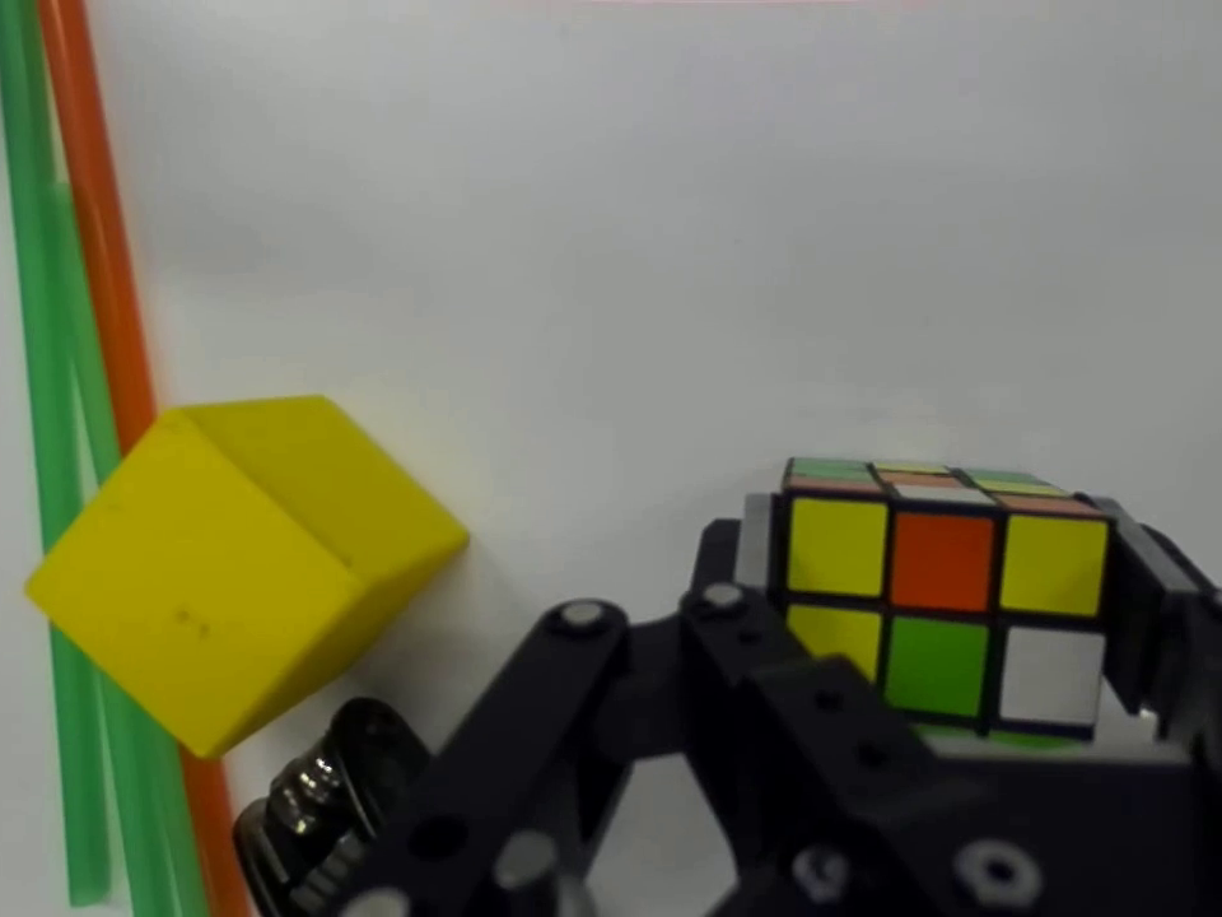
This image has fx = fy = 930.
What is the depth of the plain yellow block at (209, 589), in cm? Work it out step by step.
Physical size ~ 7.1 cm
Edges: (119, 685), (362, 429)
Size in pixels = sqrt((362 - 119)**2 + (685 - 429)**2) = 353 px
Depth = focal length * physical size / size in pixels = 930 * 7.1 / 353 = 18.7 cm
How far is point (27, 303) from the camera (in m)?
0.227
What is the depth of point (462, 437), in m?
0.222
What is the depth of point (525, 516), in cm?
22.3
